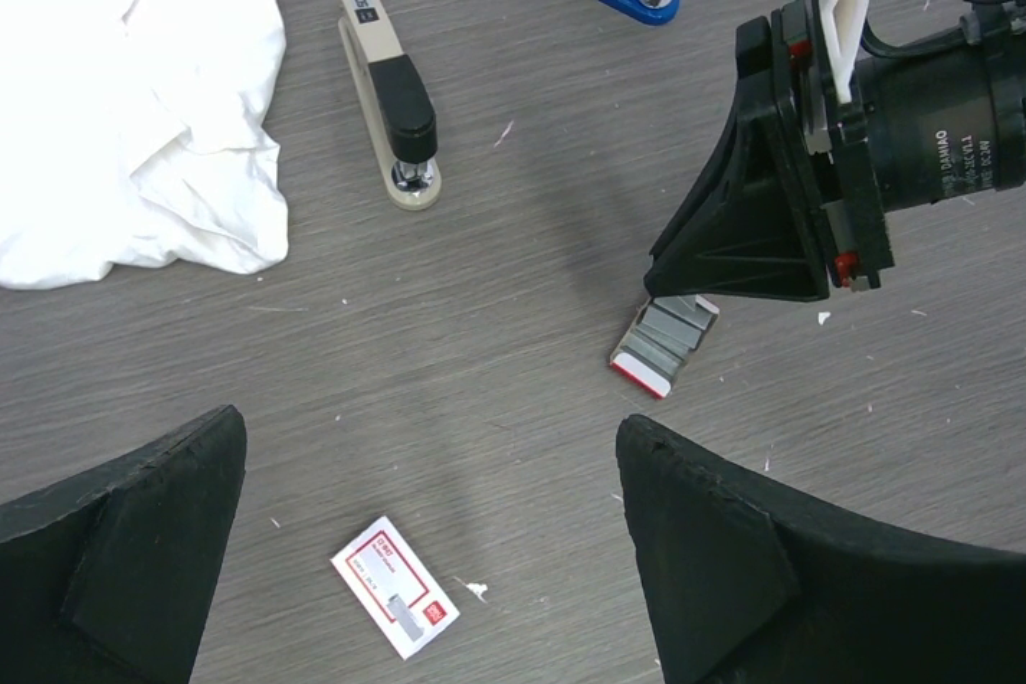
Q1. Okay, and how long is the white-and-red box @ [405, 601]? Reply in plain English.
A1. About 6.6 cm, I think.

Q2. Is the breadth of the white-and-red box @ [405, 601] smaller than 1.7 cm?
A2. no

Q3. what depth is the stapler @ [397, 108] at
Reply in plain English.
A3. Around 34.8 cm.

Q4. Work out how far the white-and-red box @ [405, 601] is from the camera's viewpoint. Reply in plain English.
A4. Roughly 33.8 cm.

Q5. How far would I have to move to get from the stapler @ [397, 108] to the white-and-red box @ [405, 601] in a straight line? Reply in plain English.
A5. Close to 27.2 cm.

